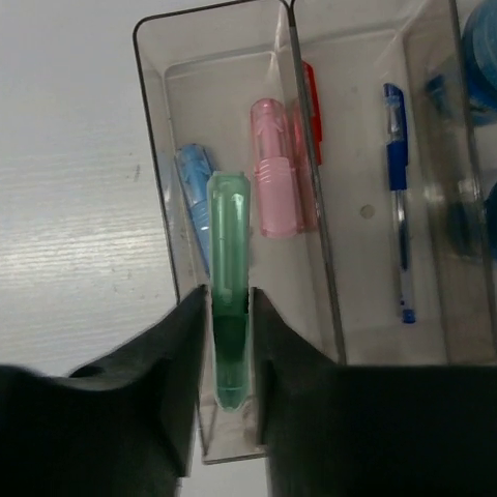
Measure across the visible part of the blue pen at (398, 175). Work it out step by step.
True span ≈ 14.8 cm
Opposite edges: (394, 86), (405, 322)
Span in the image = √((405 - 394)² + (322 - 86)²) = 236 px
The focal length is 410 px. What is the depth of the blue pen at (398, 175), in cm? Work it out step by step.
Distance from the camera = focal length · true span / span in the image = 410 · 14.8 / 236 = 25.7 cm
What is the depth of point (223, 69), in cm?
25.6
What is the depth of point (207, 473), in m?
0.272
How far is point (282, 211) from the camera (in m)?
0.250
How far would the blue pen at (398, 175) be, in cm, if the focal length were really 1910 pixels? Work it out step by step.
Distance from the camera = focal length · true span / span in the image = 1910 · 14.8 / 236 = 119.8 cm
